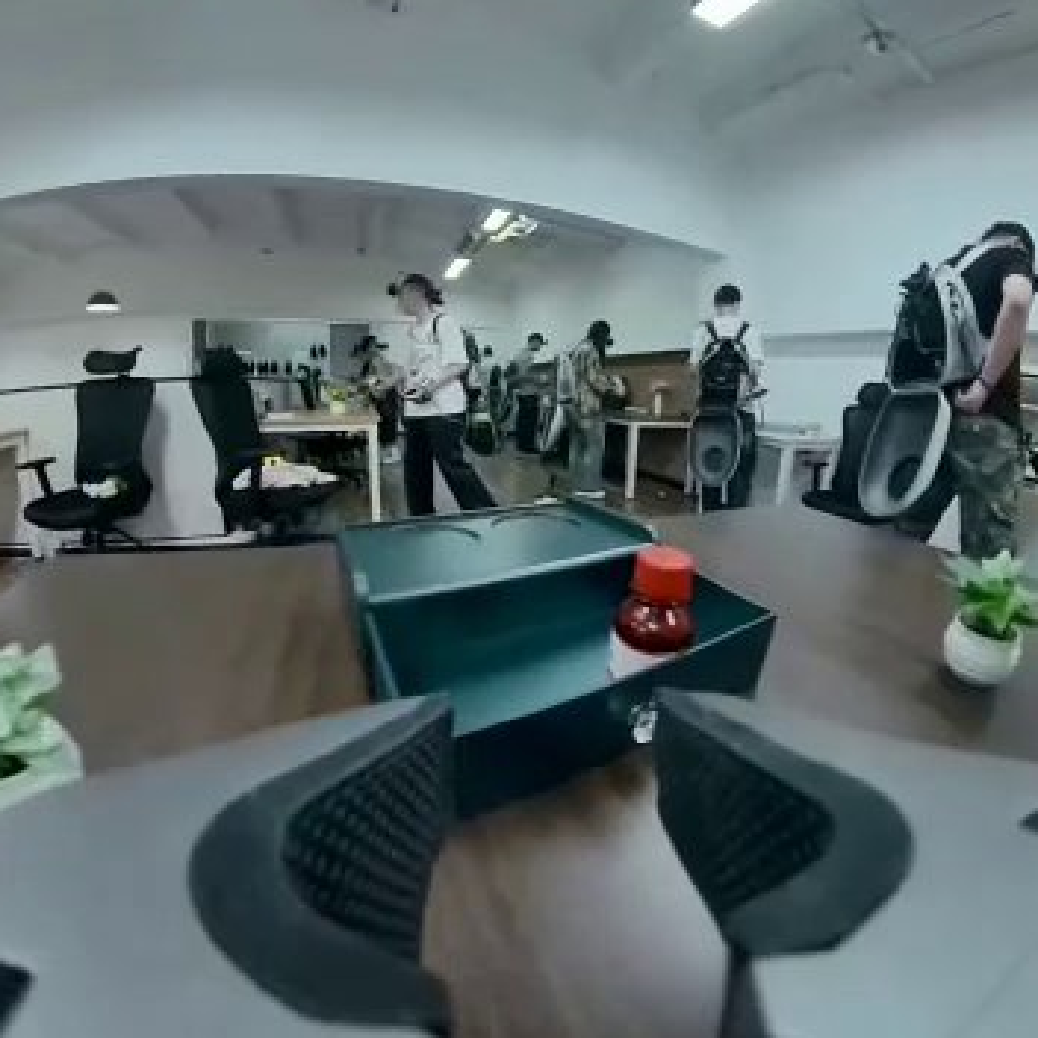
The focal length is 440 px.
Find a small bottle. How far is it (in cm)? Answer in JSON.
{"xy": [653, 623], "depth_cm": 23.2}
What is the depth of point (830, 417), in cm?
285.3
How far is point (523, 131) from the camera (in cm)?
242.6
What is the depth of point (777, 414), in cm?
327.3
